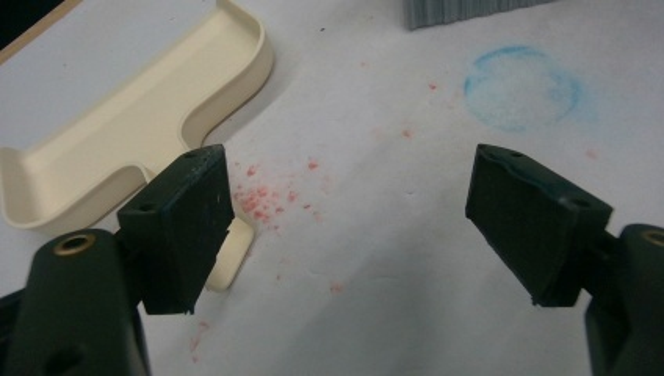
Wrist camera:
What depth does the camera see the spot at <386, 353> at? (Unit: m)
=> about 0.116 m
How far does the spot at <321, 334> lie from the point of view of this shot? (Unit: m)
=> about 0.124 m
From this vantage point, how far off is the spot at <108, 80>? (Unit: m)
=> about 0.248 m
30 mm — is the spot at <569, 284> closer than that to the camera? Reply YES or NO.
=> NO
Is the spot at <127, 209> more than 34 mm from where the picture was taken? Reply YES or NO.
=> YES
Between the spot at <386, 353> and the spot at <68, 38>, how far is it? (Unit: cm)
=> about 36.6 cm
